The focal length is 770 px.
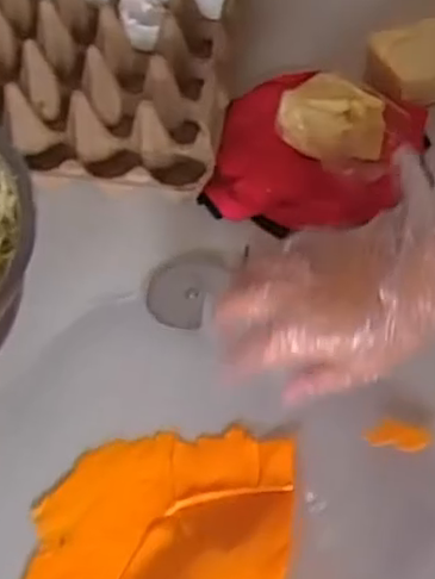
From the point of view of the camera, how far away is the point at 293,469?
1.515 feet

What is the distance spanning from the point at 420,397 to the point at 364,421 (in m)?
0.041

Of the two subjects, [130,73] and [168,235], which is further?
[130,73]

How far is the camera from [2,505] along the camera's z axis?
1.531ft

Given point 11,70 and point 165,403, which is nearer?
point 165,403

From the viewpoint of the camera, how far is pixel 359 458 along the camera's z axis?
0.464m

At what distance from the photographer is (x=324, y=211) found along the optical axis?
1.880 feet

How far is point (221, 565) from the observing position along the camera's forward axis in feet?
1.362

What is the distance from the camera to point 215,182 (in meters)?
0.584

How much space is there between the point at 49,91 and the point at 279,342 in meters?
0.318

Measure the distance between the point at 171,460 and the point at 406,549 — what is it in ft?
0.491

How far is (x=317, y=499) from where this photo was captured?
448 mm

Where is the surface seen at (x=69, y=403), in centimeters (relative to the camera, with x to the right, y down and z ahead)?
(-9.1, 7.2, 49.0)

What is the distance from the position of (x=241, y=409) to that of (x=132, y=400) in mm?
69

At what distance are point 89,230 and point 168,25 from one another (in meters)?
0.185

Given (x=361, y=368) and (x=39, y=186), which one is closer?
(x=361, y=368)

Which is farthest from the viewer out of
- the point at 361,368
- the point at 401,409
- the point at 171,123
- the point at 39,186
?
the point at 171,123

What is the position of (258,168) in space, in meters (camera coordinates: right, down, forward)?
(0.032, -0.091, 0.587)

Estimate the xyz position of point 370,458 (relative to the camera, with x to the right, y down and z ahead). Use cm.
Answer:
(9.4, 10.4, 46.4)

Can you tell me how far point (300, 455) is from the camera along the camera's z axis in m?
0.466

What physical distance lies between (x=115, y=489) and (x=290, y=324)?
0.491 feet

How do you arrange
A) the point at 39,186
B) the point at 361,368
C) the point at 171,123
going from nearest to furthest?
1. the point at 361,368
2. the point at 39,186
3. the point at 171,123

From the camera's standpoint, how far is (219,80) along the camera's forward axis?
0.578 meters
